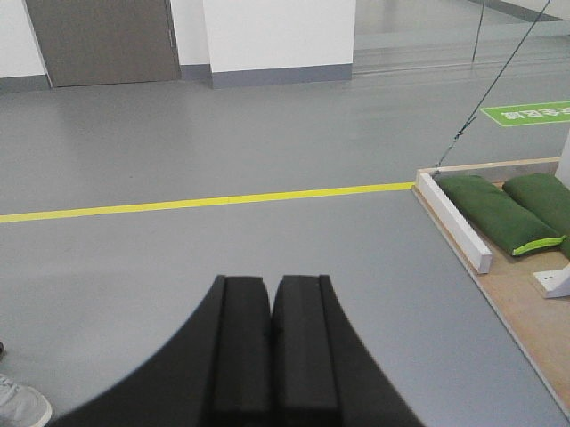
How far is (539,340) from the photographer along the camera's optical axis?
1.130m

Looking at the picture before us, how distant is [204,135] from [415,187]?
1129 mm

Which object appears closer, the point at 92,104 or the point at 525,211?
the point at 525,211

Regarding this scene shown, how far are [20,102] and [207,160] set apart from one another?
165.9 cm

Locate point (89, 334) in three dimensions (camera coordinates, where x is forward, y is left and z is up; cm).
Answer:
(123.9, 51.6, -39.3)

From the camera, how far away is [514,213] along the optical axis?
4.724 feet

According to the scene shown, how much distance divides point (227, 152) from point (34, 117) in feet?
4.419

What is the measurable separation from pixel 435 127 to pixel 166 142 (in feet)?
4.557

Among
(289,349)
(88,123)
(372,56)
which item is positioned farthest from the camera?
(372,56)

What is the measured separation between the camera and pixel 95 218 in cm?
172.8

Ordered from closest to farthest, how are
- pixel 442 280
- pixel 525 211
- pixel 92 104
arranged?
pixel 442 280
pixel 525 211
pixel 92 104

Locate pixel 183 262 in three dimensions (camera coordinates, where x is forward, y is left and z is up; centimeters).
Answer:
(147.3, 30.5, -23.2)

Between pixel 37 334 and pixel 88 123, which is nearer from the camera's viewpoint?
pixel 37 334

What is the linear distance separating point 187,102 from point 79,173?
0.925 m

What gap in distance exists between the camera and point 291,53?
114.02 inches

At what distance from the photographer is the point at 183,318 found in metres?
1.239

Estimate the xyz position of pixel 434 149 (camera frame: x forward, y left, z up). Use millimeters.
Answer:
(2081, -751, 211)

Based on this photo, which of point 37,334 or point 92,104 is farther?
point 92,104

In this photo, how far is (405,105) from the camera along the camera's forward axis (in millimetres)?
2554

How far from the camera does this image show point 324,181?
6.193 feet

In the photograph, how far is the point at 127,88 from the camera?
3.071 m

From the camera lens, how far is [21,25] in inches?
114.45

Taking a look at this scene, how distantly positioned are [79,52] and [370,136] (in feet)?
6.874
